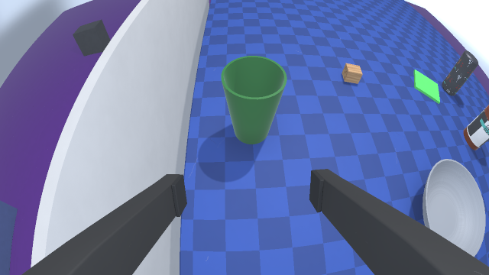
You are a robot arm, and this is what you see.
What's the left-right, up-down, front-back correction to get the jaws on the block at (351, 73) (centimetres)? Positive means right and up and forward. 21.2, 11.2, 28.0
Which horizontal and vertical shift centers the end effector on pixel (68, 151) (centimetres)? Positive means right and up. -17.0, 1.2
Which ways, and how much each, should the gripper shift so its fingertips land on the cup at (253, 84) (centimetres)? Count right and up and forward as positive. 1.0, 7.5, 18.7
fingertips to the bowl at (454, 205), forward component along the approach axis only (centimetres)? 10.6
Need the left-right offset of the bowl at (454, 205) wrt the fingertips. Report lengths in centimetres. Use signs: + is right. 38.5
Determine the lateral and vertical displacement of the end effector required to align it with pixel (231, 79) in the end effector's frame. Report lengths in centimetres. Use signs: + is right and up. -1.9, 8.0
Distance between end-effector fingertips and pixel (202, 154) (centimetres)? 20.0
